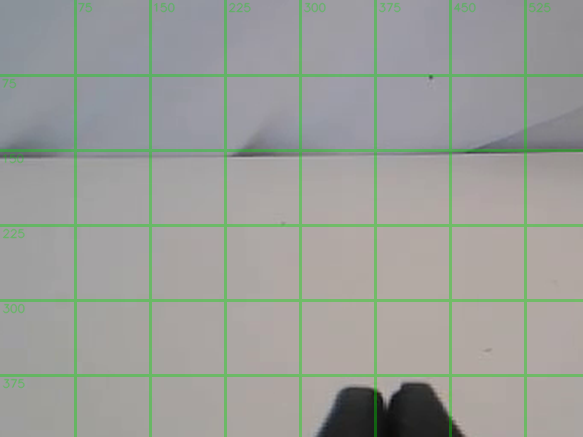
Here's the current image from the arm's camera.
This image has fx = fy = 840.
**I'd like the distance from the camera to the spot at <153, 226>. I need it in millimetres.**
I'd estimate 590 mm.

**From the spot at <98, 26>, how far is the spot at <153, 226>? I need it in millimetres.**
That's roughly 162 mm.

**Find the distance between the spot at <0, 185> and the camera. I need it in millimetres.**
I'd estimate 668 mm.

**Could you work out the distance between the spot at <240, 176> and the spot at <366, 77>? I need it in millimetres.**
That's roughly 124 mm.

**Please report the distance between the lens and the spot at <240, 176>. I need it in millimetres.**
I'd estimate 650 mm.

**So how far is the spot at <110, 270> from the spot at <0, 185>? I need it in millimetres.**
Around 176 mm.

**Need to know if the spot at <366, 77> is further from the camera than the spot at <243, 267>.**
Yes

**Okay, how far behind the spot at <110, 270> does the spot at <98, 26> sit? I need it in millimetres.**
by 105 mm

